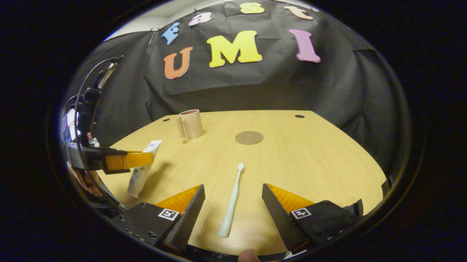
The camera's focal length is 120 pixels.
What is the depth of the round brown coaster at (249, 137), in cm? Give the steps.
True span ≈ 9.7 cm
Edge pixels: (235, 137), (263, 137)
Apparent span = 263 − 235 = 28 px
Depth = focal length × true span / apparent span = 120 × 9.7 / 28 = 41.6 cm
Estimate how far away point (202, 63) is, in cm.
68.2
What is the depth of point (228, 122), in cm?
57.1
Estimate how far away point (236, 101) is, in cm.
75.5
